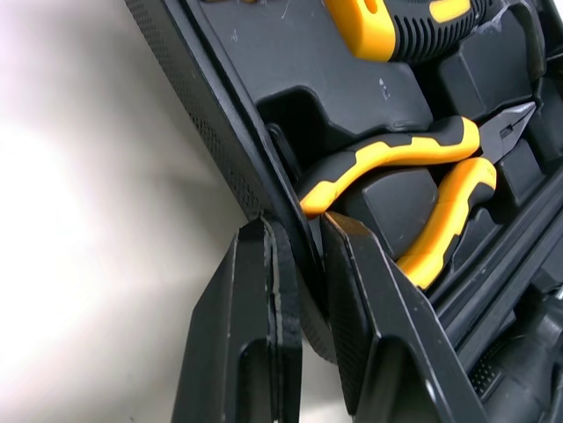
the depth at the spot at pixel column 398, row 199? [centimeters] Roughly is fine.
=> 12 cm.
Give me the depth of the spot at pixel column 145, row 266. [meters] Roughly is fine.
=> 0.11 m.
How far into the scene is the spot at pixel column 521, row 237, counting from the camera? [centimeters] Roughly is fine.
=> 14 cm.
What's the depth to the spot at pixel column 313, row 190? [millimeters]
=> 100 mm.
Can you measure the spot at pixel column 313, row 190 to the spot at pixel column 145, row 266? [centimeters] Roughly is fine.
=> 6 cm.
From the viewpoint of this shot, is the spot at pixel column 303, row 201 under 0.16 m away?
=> Yes.
